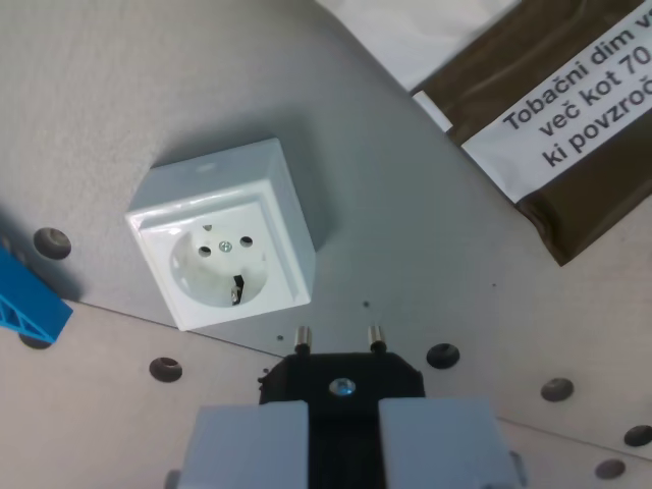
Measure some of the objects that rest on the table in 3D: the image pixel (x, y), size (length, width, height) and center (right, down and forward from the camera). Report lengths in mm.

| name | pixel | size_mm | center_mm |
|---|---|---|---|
| white power socket | [223, 236] | [64, 61, 53] | [-43, -7, 279] |

